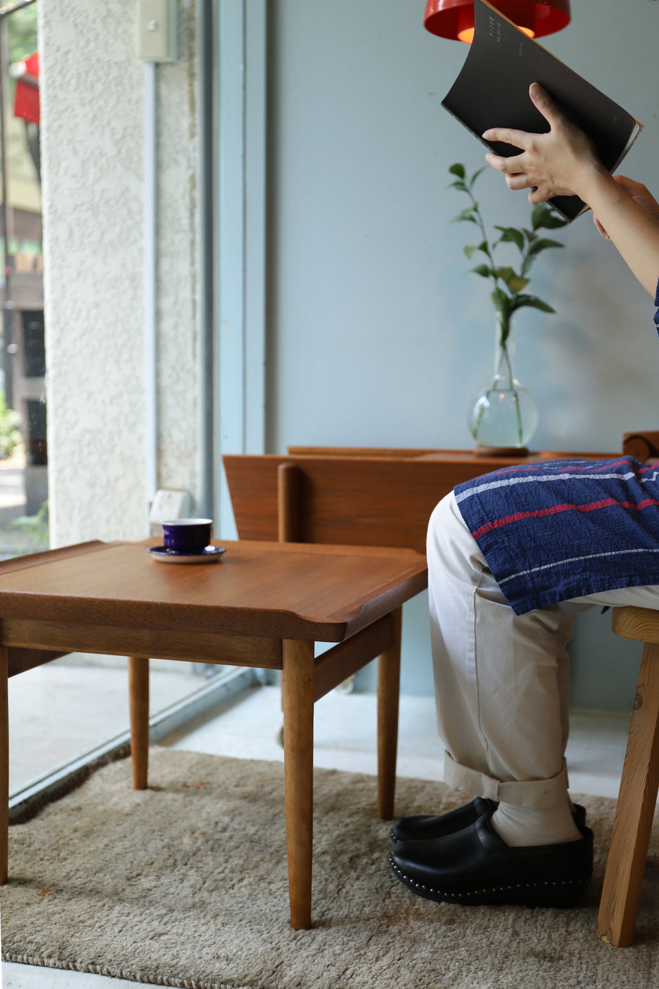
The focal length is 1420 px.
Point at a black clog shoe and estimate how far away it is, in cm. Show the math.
Location: (494, 869)
Edge pixels: (389, 861), (591, 873)
Size in pixels = sqrt((591 - 389)**2 + (873 - 861)**2) = 202 px
Physical size ~ 28.3 cm
Distance from the camera = focal length * physical size / size in pixels = 1420 * 28.3 / 202 = 198.9 cm
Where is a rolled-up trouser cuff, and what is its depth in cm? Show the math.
Location: (507, 789)
Edge pixels: (443, 775), (566, 795)
Size in pixels = sqrt((566 - 443)**2 + (795 - 775)**2) = 125 px
Physical size ~ 17.1 cm
Distance from the camera = focal length * physical size / size in pixels = 1420 * 17.1 / 125 = 194.3 cm
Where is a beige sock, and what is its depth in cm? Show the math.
Location: (535, 825)
Edge pixels: (492, 823), (578, 829)
Size in pixels = sqrt((578 - 492)**2 + (829 - 823)**2) = 86 px
Physical size ~ 12.0 cm
Distance from the camera = focal length * physical size / size in pixels = 1420 * 12.0 / 86 = 198.1 cm
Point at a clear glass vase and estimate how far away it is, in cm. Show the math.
Location: (503, 402)
Edge pixels: (503, 448), (504, 316)
Size in pixels = sqrt((504 - 503)**2 + (448 - 316)**2) = 132 px
Physical size ~ 26.0 cm
Distance from the camera = focal length * physical size / size in pixels = 1420 * 26.0 / 132 = 279.7 cm
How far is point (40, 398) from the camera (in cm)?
246.1
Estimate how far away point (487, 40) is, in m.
1.935
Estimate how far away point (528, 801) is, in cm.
194.7
